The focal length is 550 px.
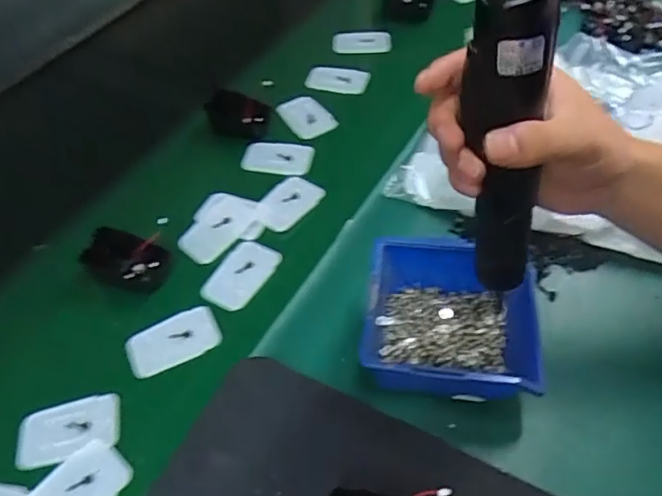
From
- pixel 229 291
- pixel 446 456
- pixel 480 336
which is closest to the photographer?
pixel 446 456

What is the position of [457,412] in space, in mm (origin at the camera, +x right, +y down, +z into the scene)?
(92, 120, 397)

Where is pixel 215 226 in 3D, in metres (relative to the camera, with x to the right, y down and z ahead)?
(-0.110, -0.020, 0.520)

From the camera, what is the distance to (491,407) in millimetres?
396

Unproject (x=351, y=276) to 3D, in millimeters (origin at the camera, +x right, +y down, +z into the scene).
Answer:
(18, 25, 475)

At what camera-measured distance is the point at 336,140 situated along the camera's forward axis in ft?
2.28

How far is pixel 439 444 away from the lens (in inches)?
14.95

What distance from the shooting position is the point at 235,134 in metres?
0.60

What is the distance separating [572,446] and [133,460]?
31.9 cm

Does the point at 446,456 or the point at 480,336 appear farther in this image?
the point at 480,336

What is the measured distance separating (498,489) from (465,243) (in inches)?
6.77

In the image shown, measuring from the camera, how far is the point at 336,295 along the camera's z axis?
0.46 metres

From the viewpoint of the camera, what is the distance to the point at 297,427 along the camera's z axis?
391 mm

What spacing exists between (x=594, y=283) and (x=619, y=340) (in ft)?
0.17

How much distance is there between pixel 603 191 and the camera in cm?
31.6

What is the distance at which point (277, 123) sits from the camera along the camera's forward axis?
61.0 cm

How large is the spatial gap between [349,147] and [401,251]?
315mm

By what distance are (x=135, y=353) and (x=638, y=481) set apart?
0.38 m

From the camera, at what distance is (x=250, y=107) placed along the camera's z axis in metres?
0.61

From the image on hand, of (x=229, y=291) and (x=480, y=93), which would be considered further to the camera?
(x=229, y=291)

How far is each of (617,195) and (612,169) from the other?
2.8 cm

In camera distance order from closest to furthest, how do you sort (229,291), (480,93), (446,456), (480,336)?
(480,93), (446,456), (480,336), (229,291)
